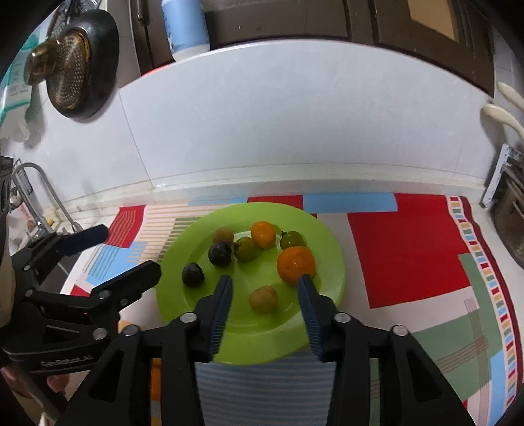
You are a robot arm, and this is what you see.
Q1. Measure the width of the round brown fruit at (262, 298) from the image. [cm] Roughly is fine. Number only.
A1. 3

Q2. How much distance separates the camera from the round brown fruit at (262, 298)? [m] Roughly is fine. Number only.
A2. 0.18

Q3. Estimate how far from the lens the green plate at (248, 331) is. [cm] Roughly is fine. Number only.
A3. 17

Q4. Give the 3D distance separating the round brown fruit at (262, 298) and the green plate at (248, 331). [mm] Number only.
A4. 37

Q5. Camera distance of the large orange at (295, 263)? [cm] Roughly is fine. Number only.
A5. 19

